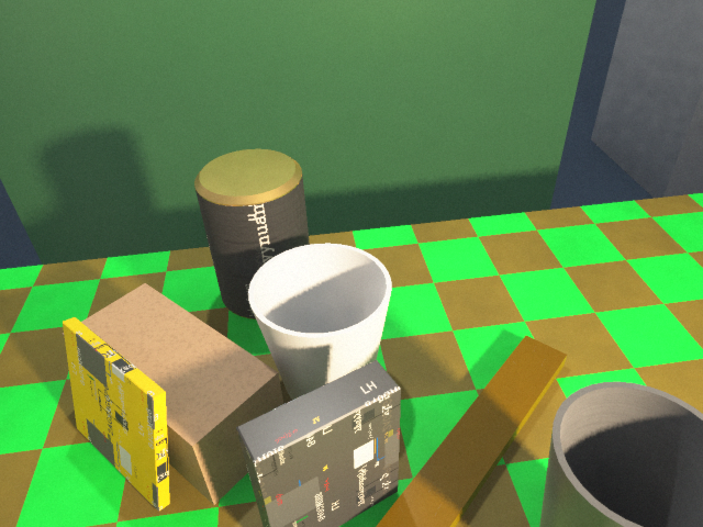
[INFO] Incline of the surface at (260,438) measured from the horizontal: 0 degrees
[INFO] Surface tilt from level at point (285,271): 81 degrees
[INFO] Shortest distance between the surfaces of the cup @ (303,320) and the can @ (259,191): 26 mm
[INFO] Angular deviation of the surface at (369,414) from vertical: 0 degrees
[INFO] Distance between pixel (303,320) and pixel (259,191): 92 mm
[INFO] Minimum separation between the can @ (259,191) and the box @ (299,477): 140 mm
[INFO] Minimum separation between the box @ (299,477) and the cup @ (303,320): 30 mm
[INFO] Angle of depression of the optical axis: 38 degrees
